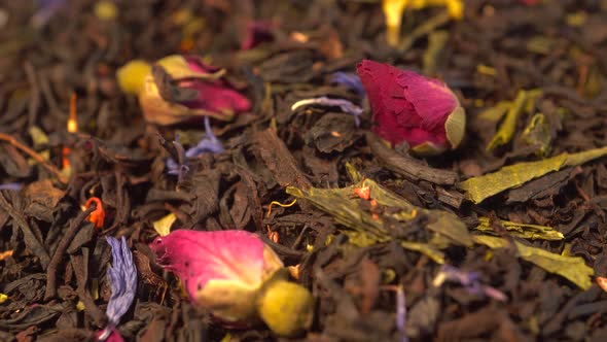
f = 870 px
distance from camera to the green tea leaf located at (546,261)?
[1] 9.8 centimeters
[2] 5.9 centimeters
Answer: 1
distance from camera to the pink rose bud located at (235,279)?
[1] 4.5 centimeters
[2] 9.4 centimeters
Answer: 2
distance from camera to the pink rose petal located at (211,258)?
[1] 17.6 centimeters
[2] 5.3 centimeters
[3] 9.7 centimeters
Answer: 3
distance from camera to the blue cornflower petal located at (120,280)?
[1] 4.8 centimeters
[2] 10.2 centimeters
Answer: 2
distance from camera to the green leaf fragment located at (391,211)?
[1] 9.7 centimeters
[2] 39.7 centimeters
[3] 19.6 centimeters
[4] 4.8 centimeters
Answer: 1
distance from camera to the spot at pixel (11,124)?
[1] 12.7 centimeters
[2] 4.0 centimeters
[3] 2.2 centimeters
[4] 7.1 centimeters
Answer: 1
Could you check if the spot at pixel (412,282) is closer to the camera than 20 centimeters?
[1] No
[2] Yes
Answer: 2
